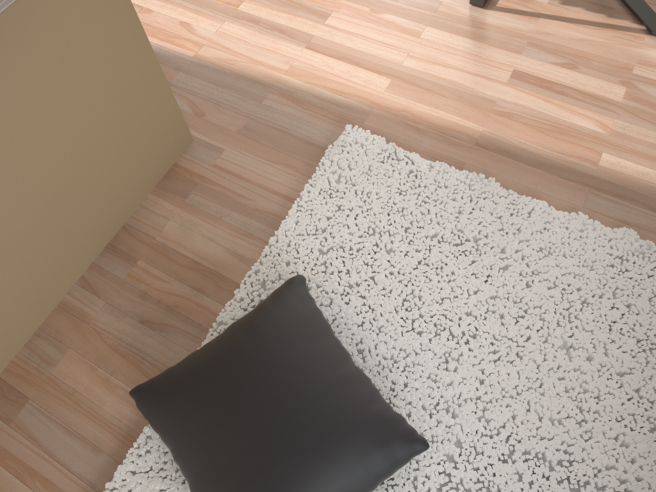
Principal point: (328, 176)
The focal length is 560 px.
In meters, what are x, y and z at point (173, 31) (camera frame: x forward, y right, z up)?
(2.54, -0.69, 0.65)

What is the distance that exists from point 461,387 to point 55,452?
1.16 meters

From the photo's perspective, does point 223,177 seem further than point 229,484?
Yes

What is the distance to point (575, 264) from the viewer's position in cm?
176

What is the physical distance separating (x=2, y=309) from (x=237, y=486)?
0.86 meters

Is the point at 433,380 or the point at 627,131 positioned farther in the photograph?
the point at 627,131

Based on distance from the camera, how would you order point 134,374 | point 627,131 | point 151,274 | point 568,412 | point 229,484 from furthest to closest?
point 627,131, point 151,274, point 134,374, point 568,412, point 229,484

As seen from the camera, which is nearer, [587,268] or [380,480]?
[380,480]

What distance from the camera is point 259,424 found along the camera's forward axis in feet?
4.59

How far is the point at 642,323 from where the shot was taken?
1642 millimetres

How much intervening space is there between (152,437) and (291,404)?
0.46 meters

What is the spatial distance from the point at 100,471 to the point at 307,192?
104cm

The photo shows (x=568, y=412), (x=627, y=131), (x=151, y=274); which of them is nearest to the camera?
(x=568, y=412)

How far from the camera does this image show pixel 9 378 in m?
1.72

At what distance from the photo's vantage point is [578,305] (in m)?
1.69

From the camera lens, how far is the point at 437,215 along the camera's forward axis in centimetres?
189

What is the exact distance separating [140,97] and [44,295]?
27.3 inches

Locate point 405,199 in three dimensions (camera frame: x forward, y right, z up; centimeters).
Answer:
(192, 26, -8)

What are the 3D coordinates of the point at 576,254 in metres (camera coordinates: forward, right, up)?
(1.78, 0.78, -0.25)

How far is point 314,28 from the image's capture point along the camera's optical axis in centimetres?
248

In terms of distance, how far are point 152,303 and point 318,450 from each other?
76cm

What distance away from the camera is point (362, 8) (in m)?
2.53

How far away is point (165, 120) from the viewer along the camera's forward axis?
6.51 ft
